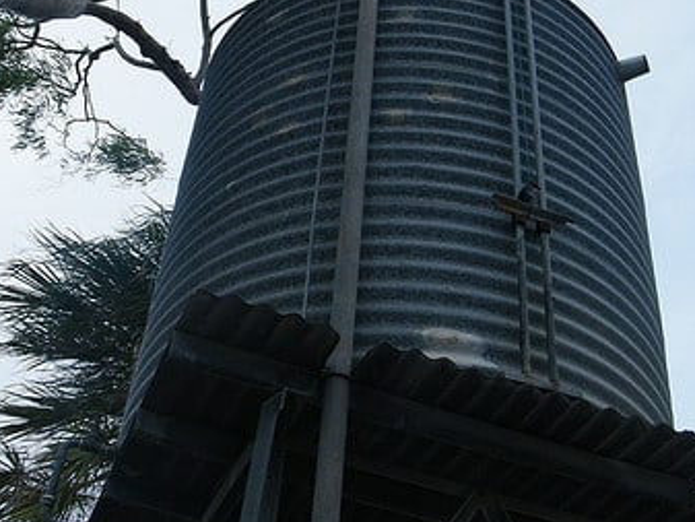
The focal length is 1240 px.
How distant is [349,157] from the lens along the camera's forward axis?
684 cm

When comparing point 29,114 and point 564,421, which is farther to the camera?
point 29,114

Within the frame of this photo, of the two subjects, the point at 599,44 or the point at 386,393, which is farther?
the point at 599,44

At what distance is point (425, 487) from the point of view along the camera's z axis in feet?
21.5

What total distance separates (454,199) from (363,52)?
48.0 inches

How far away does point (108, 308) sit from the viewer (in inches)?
449

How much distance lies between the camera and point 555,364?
6.33 m

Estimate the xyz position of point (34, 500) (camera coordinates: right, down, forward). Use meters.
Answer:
(-2.56, 1.96, 10.09)

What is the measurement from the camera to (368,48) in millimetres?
7436

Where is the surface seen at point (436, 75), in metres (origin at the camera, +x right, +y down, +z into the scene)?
(0.52, -1.10, 7.34)

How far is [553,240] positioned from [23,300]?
6.07 m

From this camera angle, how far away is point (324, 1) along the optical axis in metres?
8.01

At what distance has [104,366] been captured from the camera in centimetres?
1131

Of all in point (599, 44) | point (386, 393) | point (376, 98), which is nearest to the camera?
point (386, 393)

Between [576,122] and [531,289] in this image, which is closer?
[531,289]

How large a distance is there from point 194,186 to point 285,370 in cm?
235

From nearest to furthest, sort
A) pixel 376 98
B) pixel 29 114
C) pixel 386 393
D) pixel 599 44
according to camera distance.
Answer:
pixel 386 393 → pixel 376 98 → pixel 599 44 → pixel 29 114

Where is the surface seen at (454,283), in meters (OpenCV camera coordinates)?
(0.55, 0.11, 6.42)

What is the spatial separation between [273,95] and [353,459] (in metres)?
2.49

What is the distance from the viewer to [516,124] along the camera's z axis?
23.6ft

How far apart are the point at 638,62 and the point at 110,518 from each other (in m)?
4.97

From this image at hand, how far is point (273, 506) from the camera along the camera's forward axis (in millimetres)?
5870

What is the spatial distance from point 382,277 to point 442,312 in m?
0.36
